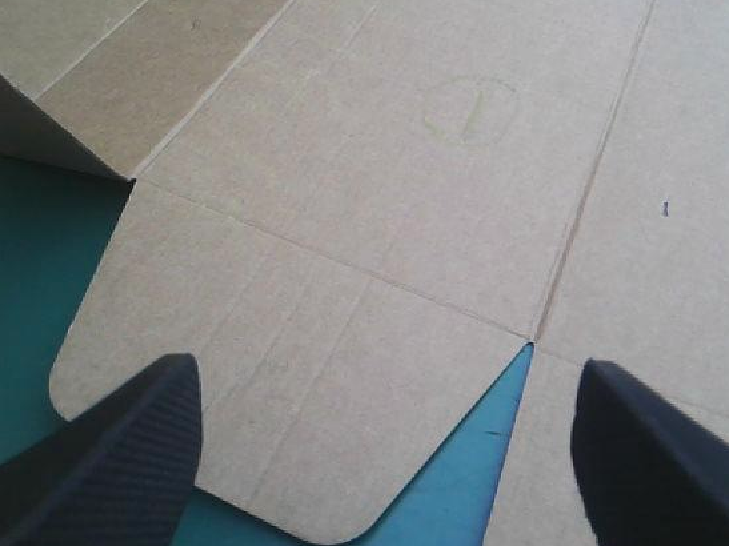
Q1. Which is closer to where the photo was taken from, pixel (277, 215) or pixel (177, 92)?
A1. Pixel (277, 215).

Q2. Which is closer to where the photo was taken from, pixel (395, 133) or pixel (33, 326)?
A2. Pixel (33, 326).

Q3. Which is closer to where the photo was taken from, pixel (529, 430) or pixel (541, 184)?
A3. Pixel (529, 430).

